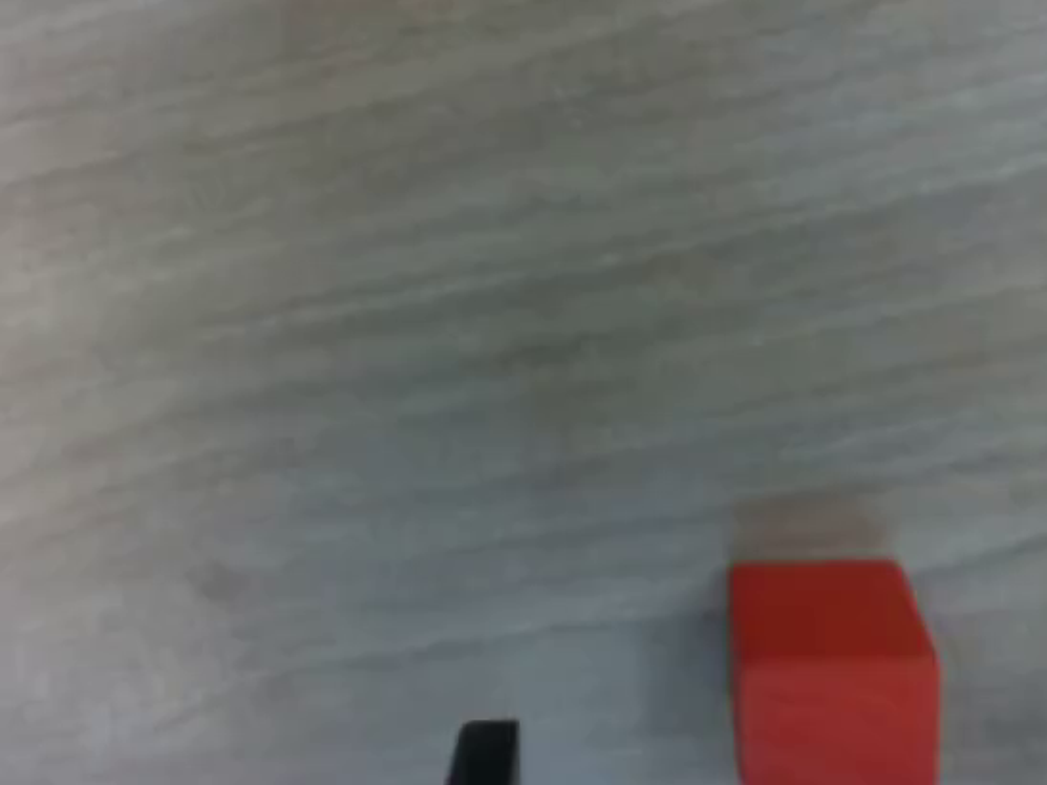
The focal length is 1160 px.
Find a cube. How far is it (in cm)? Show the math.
Pixel: (833, 650)
Opposite edges: (737, 687), (939, 680)
Apparent size = √((939 - 737)² + (687 - 680)²) = 202 px
True size ≈ 2.5 cm
Distance from the camera = focal length · true size / apparent size = 1160 · 2.5 / 202 = 14.4 cm
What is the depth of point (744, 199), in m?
0.157
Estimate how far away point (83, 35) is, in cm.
15.6
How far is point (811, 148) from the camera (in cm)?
15.5
